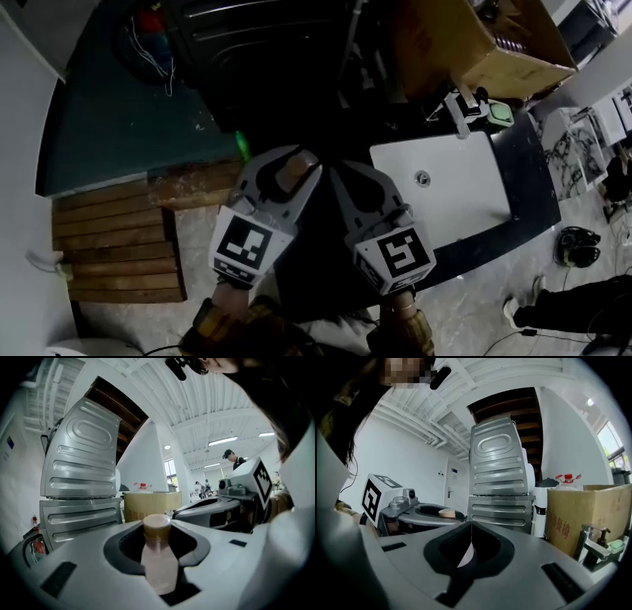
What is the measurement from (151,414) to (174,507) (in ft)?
5.444

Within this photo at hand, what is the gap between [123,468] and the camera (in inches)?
64.75

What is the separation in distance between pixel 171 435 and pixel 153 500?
6.282 ft

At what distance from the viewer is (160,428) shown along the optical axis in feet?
4.946

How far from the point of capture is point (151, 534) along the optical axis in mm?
81

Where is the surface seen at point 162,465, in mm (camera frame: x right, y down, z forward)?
(84, -295, 1198)

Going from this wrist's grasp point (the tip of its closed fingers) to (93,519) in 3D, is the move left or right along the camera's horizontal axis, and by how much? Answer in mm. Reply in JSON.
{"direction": "left", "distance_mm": 372}

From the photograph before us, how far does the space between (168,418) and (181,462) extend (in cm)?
121.0

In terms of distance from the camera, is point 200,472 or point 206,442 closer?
point 206,442

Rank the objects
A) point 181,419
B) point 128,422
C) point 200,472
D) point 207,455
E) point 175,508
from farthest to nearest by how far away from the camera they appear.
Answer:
point 200,472 > point 207,455 > point 181,419 > point 128,422 > point 175,508

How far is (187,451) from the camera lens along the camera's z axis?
3.210 metres

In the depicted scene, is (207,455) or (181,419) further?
(207,455)

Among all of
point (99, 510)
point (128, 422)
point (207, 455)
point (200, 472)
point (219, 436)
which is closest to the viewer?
point (99, 510)

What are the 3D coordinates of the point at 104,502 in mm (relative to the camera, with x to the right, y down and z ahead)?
(-335, 117, 404)

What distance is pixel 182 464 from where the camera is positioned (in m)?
1.933

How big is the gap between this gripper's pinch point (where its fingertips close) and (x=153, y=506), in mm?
517

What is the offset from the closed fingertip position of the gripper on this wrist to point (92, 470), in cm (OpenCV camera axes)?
(-40.2, -13.6, 25.7)

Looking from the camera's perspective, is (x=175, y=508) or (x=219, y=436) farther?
(x=219, y=436)

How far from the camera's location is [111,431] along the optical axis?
1.656ft

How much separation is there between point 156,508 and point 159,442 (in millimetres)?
1198

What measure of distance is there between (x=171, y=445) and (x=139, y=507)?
207.0 centimetres

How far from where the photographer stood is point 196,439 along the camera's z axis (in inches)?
92.19

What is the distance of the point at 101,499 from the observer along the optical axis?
0.389 m

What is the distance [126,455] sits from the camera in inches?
64.50

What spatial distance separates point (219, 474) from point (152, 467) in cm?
497.1

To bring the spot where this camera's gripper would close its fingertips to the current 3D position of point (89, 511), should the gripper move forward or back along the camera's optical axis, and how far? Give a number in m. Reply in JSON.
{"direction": "forward", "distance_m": 0.207}

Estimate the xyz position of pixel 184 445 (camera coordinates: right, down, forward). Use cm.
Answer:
(111.0, -155.6, 273.1)
